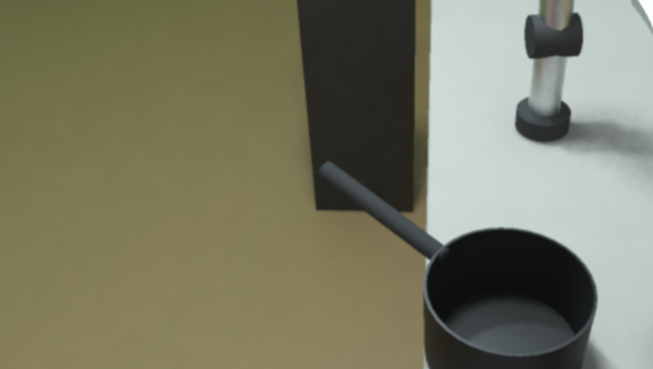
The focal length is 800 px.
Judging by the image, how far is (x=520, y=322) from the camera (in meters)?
0.856

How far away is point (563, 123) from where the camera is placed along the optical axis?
108.8 centimetres

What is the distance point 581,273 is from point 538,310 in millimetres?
89

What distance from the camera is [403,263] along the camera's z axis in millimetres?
2033

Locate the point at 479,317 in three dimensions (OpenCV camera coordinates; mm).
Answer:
(166, 146, 866)

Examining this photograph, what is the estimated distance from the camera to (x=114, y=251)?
2.140m

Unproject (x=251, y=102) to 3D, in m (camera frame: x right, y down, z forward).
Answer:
(-0.243, -0.268, 2.645)

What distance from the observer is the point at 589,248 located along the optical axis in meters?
0.940

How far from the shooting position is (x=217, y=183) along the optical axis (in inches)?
91.80

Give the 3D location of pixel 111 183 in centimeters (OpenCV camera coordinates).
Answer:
(-61.6, -0.5, 236.2)

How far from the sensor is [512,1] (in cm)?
143.8

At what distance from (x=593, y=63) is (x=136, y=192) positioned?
57.18 inches

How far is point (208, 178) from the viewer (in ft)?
7.714

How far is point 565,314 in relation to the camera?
2.785ft
